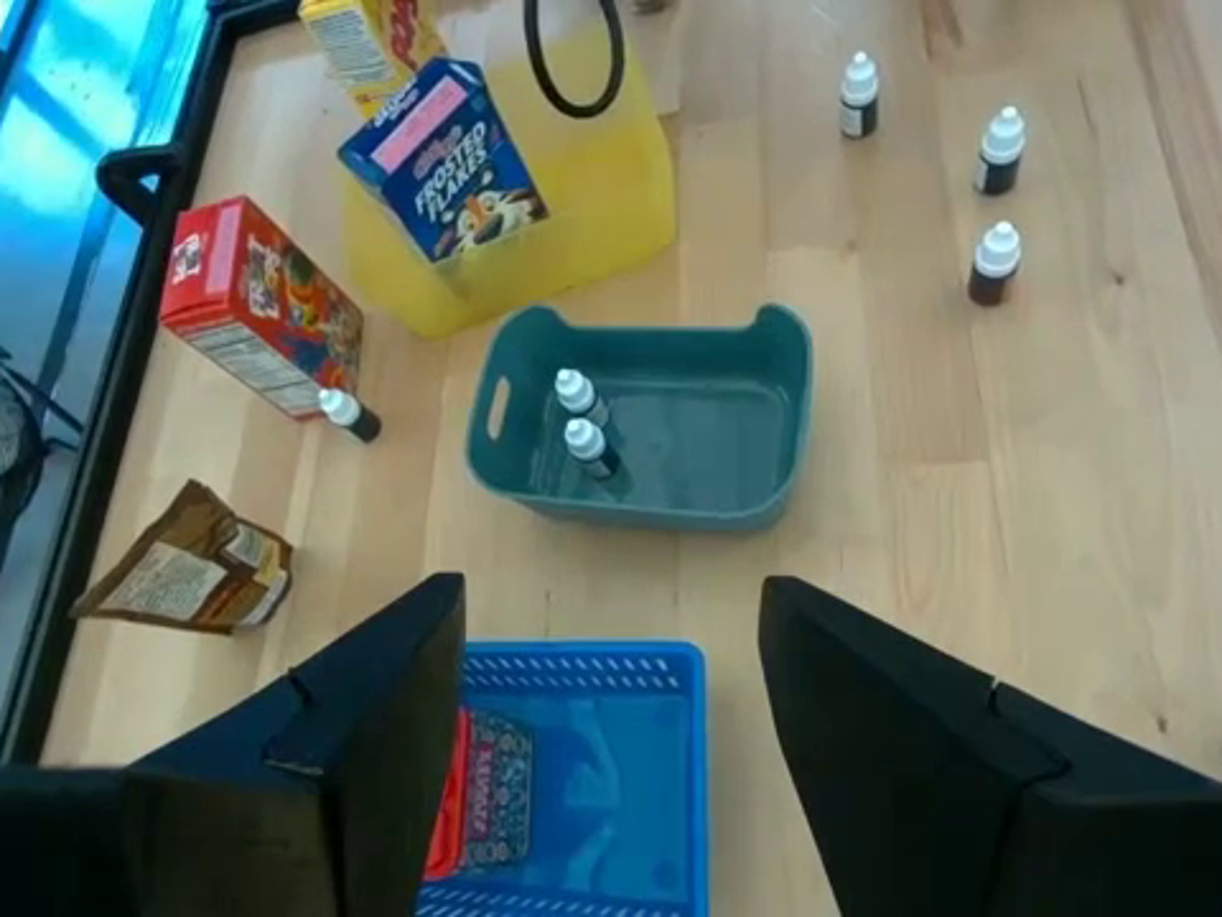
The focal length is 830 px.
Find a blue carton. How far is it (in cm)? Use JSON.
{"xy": [434, 156], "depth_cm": 40.5}
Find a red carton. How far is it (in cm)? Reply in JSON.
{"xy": [253, 304], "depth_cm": 42.3}
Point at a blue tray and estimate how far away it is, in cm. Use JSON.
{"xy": [609, 699], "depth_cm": 38.0}
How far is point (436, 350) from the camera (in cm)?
50.2
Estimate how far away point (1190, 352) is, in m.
0.36
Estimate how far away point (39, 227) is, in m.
2.27
